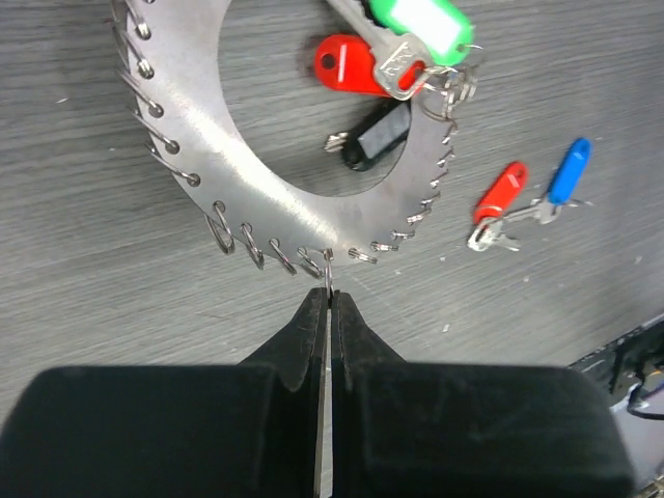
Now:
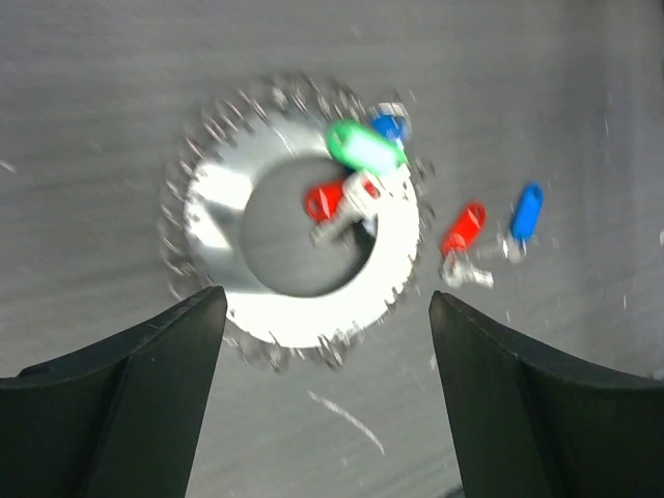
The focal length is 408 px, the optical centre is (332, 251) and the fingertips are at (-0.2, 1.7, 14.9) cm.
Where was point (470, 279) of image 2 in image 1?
[496, 243]
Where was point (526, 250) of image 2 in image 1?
[559, 209]
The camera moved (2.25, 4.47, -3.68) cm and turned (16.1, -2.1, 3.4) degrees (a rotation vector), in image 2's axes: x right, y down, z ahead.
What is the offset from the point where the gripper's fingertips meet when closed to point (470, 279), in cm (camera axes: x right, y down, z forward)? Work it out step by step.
Same point in image 1: (496, 243)
Lens distortion: small
With the camera's turn undone = (496, 243) rotated by (-16.1, 2.1, -3.4) degrees = (522, 350)
Parallax in y = 350 - 279 = 71 px
Pixels from centre = 350 - 251 = 99 px
Depth = (focal length × move down - pixels from centre × move ahead) / parallax = (408 × 4.47 - 99 × (-3.68)) / 71 = (1823.76 - (-364.32)) / 71 = 2188.08 / 71 = 30.8 cm
Right of the camera = (x - centre x) × depth / focal length = (470 - 332) × 30.8 / 408 = 10.4 cm
Down from the camera = (y - centre y) × depth / focal length = (279 - 251) × 30.8 / 408 = 2.1 cm
From the fingertips = (right, down, depth) - fingertips = (10.4, 2.1, 30.8) - (-0.2, 1.7, 14.9) = (10.6, 0.4, 15.9) cm
Is that point where the fingertips would close? no
